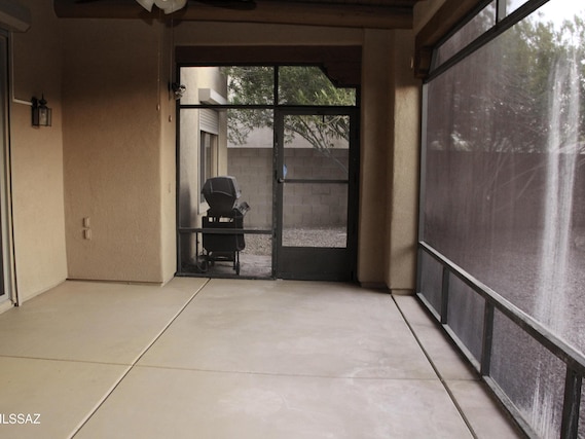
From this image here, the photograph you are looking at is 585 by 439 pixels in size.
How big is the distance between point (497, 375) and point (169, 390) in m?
2.00

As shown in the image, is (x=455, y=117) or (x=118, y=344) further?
(x=455, y=117)

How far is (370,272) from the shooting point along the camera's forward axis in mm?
5418

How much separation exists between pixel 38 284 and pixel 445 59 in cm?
437

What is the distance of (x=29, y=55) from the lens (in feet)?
14.8

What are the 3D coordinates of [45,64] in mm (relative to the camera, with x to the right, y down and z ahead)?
(-2426, -1526, 4821)

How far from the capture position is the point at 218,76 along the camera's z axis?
18.2 ft

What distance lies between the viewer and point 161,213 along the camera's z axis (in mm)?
5224

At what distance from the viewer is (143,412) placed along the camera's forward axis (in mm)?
2619

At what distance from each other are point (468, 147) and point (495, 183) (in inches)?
25.1

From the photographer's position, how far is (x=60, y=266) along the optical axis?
5.18 m

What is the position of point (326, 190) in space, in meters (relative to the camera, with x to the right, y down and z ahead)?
(0.38, -0.32, 5.55)

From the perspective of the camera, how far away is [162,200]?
5.24m

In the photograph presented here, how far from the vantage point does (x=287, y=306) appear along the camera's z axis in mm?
4625

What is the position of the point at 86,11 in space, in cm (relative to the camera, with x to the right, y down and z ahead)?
(-203, -205, 486)

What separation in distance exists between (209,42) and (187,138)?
1.09 meters

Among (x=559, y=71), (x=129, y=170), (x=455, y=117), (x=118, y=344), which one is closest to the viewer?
(x=559, y=71)

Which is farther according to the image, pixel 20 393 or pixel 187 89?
pixel 187 89

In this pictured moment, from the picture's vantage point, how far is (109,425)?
97.9 inches

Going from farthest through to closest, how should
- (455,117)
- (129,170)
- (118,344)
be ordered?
(129,170) → (455,117) → (118,344)

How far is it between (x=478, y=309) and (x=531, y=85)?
5.11ft

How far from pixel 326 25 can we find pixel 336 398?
145 inches
